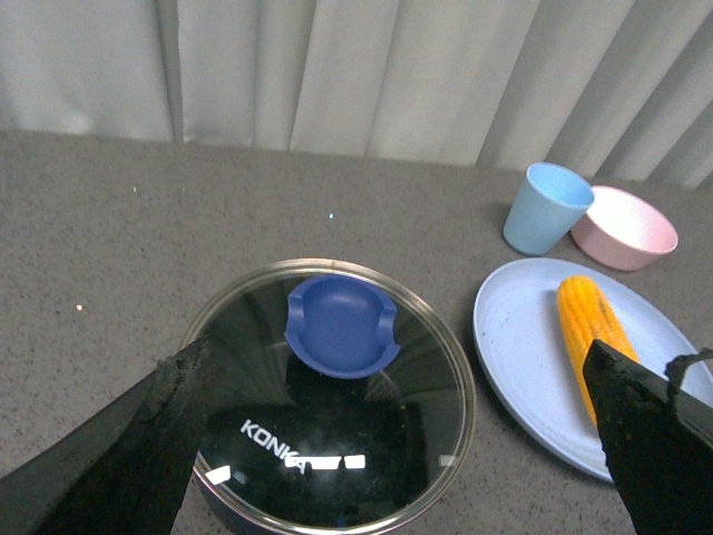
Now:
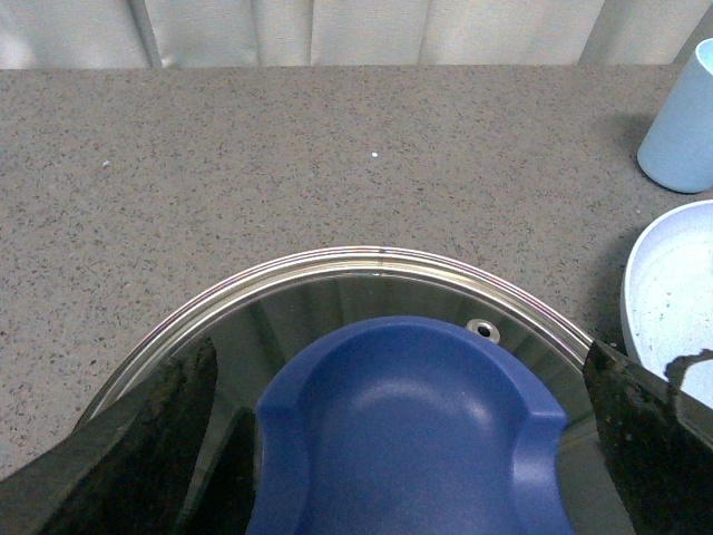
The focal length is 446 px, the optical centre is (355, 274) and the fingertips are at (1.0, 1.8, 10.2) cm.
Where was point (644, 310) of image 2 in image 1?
[491, 320]
